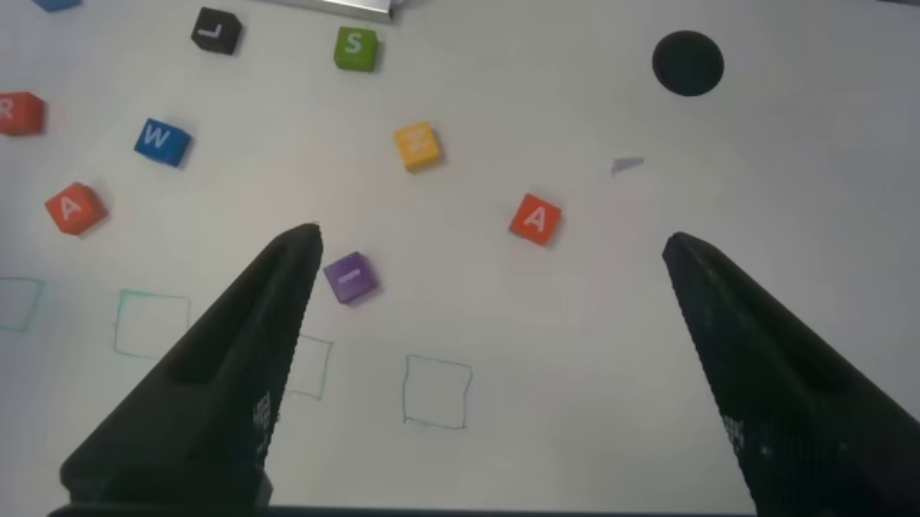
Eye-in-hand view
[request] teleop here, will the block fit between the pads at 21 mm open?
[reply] Nope
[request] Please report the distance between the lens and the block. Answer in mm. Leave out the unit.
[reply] 355
